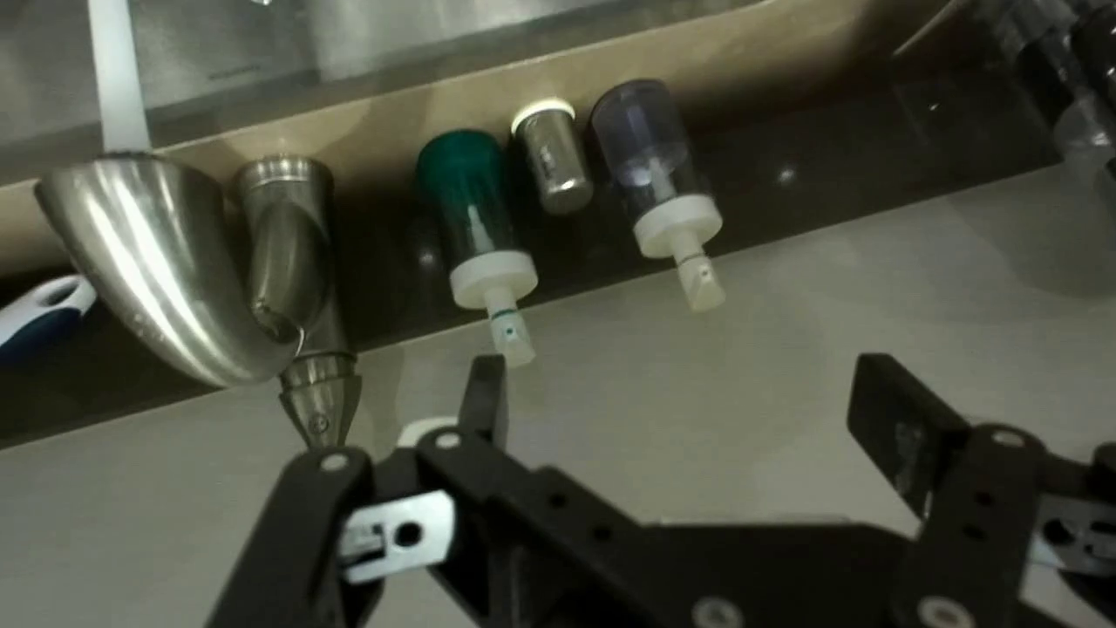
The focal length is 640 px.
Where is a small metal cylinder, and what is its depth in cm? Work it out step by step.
Position in the image: (554, 156)
Endpoints: (537, 101), (567, 214)
Size in pixels = sqrt((567 - 537)^2 + (214 - 101)^2) = 117 px
Real size ≈ 8.3 cm
Distance = focal length * real size / size in pixels = 640 * 8.3 / 117 = 45.4 cm
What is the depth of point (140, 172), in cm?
19.0
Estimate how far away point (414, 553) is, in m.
0.115
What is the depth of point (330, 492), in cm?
9.9
